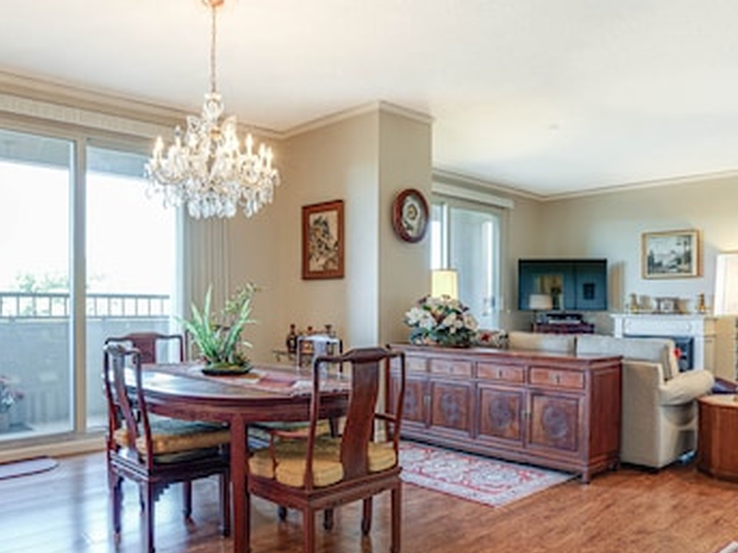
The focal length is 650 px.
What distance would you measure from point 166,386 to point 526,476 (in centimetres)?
243

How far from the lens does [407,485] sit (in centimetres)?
396

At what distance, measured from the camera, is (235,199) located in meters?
3.66

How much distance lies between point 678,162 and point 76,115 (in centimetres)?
624

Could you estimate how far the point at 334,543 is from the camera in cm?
298

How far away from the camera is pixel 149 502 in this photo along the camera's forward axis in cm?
275

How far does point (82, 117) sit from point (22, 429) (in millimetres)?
2364

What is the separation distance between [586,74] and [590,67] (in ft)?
0.41

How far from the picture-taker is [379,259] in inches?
210

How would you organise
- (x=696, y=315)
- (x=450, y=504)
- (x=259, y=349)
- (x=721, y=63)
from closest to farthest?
(x=450, y=504) < (x=721, y=63) < (x=259, y=349) < (x=696, y=315)

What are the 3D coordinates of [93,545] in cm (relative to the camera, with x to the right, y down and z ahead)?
(-129, 127, 295)

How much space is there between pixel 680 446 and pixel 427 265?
8.20 feet

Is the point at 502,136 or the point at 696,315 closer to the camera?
the point at 502,136

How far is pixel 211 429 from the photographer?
311 centimetres

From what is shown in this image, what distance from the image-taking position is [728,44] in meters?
4.14

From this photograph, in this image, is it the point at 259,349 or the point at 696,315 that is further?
the point at 696,315

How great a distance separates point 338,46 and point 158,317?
2677 millimetres

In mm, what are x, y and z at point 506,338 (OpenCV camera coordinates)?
(1101, 511, 5118)

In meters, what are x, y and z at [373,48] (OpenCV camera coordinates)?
(0.03, -1.42, 4.24)

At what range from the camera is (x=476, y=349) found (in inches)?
194

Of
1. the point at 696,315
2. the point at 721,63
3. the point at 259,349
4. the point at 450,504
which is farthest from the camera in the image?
the point at 696,315

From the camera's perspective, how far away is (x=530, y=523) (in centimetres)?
326

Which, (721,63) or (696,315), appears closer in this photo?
(721,63)
